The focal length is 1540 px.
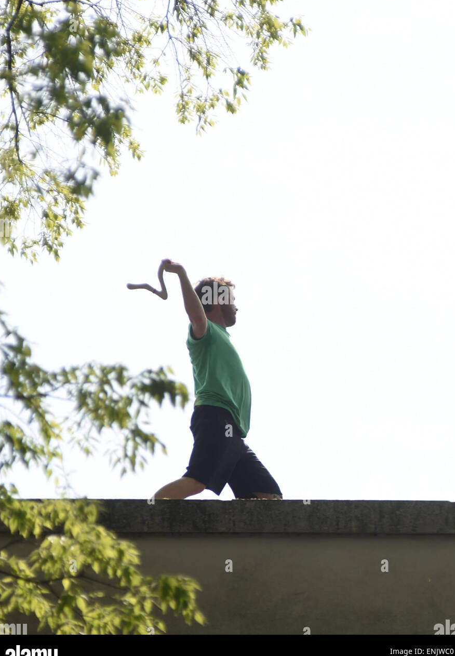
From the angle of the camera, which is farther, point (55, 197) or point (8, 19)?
point (55, 197)

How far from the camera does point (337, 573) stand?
8076 mm

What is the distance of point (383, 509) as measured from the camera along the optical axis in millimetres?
8011

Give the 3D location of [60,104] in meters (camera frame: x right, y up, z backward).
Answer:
(-0.68, 0.92, -6.32)

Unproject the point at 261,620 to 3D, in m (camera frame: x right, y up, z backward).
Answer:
(0.17, -1.50, -7.95)

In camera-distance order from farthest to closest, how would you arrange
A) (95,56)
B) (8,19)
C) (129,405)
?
(8,19) → (95,56) → (129,405)

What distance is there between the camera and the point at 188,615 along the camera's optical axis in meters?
6.00

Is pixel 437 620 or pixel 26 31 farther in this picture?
pixel 437 620

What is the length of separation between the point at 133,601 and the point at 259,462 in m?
3.55

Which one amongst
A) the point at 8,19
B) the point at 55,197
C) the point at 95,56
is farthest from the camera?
the point at 55,197

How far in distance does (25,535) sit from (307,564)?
2327 mm

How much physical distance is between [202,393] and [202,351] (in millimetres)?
283

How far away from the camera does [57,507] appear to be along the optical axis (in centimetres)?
609

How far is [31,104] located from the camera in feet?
21.9

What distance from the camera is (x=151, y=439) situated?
225 inches

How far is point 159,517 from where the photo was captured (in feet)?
26.2

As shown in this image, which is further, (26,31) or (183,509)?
(183,509)

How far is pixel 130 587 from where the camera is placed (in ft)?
22.2

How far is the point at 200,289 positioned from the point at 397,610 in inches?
115

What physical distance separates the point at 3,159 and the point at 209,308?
1.98 meters

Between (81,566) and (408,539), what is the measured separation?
8.09 ft

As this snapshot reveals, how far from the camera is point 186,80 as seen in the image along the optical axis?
14.8 meters

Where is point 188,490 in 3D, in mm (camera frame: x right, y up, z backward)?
(-222, -922, -8755)
